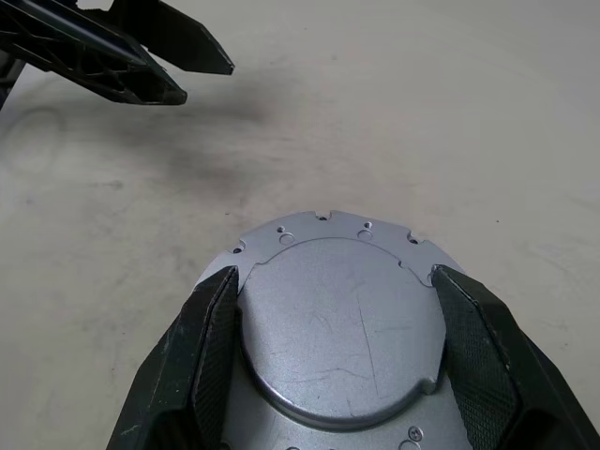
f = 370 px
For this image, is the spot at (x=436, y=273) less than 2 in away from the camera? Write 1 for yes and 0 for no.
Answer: 0
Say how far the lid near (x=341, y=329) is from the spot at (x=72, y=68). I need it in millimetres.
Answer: It comes to 141 mm.
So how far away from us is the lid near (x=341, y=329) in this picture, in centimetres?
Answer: Approximately 9.2 cm.
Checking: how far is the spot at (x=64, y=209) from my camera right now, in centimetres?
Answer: Roughly 17.3 cm.
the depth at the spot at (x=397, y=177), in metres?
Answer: 0.186 m.
